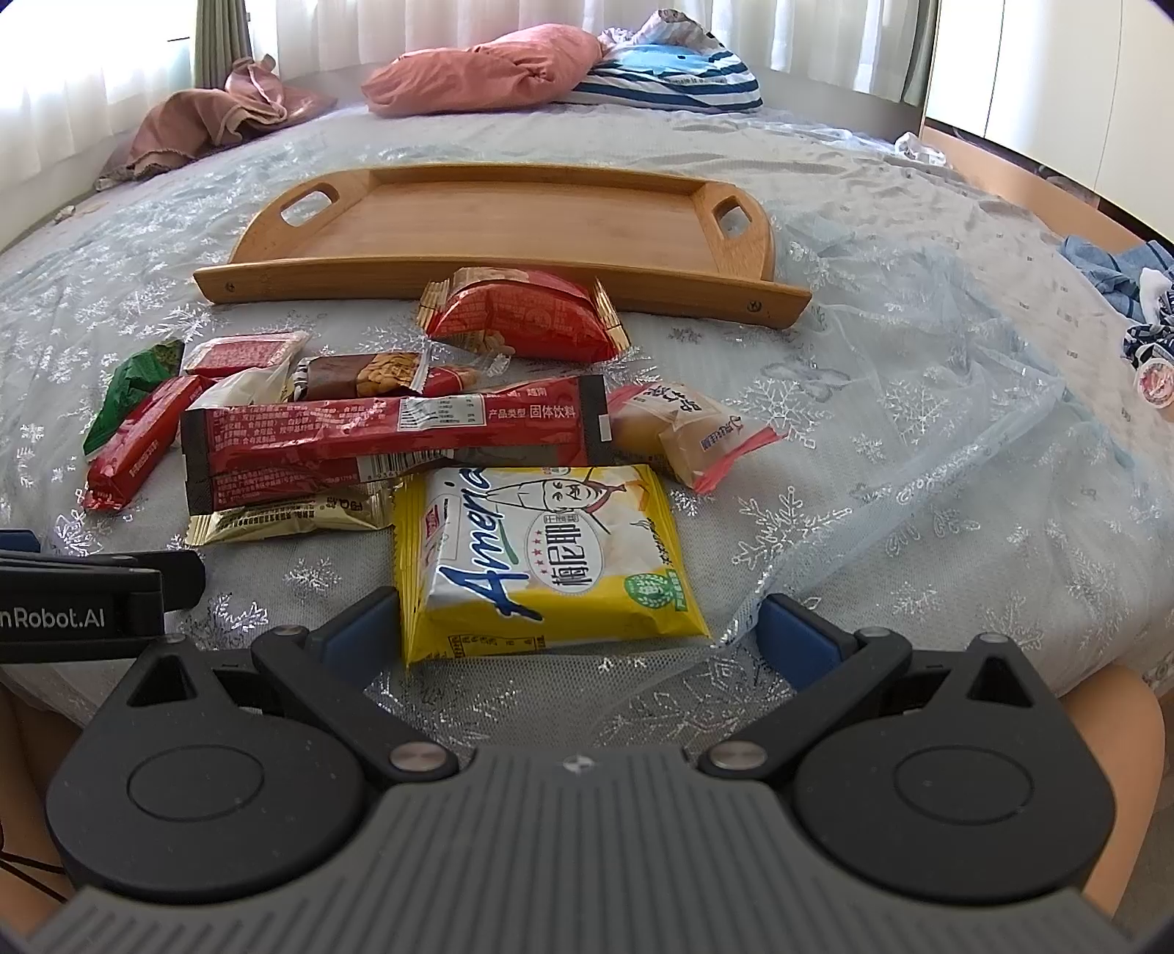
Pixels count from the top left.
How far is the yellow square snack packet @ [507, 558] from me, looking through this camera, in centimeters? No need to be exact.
It's about 14 centimeters away.
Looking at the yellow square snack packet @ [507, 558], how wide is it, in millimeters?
Probably around 82 millimeters.
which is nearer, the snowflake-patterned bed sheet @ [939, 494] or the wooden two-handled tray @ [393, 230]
The snowflake-patterned bed sheet is nearer the lens.
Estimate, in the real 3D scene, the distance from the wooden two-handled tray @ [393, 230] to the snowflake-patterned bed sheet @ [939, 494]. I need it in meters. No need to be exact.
The distance is about 0.38 meters.
